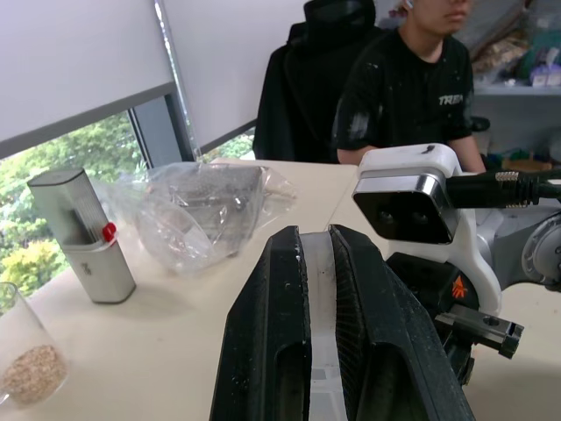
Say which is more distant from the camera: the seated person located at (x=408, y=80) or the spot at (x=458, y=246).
the seated person located at (x=408, y=80)
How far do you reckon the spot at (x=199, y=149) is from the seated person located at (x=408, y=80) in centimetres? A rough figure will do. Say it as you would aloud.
sixty-five centimetres
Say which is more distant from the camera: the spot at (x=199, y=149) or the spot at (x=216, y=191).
the spot at (x=199, y=149)
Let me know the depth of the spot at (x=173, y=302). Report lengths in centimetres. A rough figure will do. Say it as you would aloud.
forty-six centimetres
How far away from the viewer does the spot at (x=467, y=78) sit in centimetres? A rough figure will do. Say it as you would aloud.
one hundred centimetres
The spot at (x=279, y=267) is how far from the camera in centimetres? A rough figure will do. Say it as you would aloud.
eight centimetres
